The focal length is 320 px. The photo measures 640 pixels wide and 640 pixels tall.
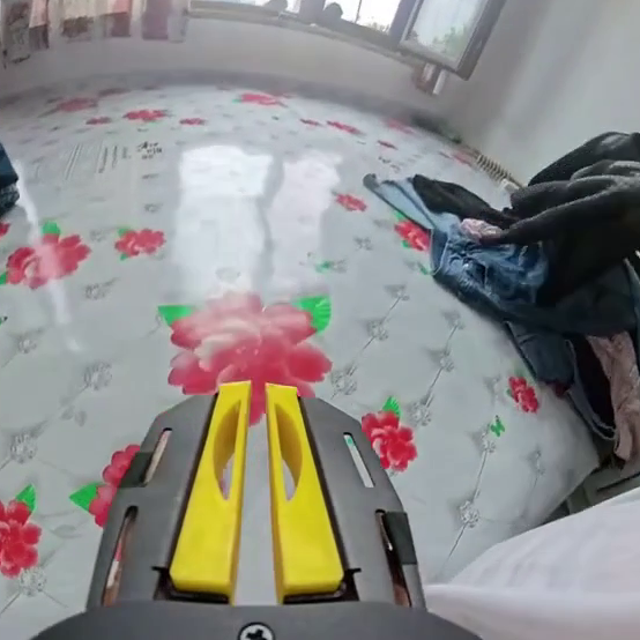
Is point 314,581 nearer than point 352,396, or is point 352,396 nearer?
point 314,581

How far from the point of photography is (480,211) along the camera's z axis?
83.4 cm

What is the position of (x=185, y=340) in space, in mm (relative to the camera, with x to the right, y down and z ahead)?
(-148, 19, 339)

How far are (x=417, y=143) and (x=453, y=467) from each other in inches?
55.11

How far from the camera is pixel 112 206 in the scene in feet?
1.539

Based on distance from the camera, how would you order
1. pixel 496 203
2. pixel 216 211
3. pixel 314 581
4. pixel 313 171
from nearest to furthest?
1. pixel 314 581
2. pixel 216 211
3. pixel 313 171
4. pixel 496 203

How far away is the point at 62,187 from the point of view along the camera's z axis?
1.571ft

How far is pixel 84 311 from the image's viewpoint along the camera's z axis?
32.2cm

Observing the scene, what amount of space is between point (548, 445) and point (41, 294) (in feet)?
2.490

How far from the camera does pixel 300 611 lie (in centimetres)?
4.1

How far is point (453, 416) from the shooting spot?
39.3cm

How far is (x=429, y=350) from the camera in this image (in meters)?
0.455

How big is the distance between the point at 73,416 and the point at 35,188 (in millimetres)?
529

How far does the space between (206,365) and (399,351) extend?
24.9cm

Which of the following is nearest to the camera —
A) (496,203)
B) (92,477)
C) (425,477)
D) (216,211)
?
(92,477)

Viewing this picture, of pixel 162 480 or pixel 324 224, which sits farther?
pixel 324 224

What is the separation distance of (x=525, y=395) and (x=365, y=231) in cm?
39.9

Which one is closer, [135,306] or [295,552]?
[295,552]

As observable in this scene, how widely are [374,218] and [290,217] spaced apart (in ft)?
0.624

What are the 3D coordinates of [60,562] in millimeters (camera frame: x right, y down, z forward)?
(-206, 188, 155)

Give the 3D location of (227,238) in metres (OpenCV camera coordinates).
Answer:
(-0.137, -0.128, 0.482)

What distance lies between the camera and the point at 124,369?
29.3 centimetres

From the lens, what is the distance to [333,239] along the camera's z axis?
563 millimetres
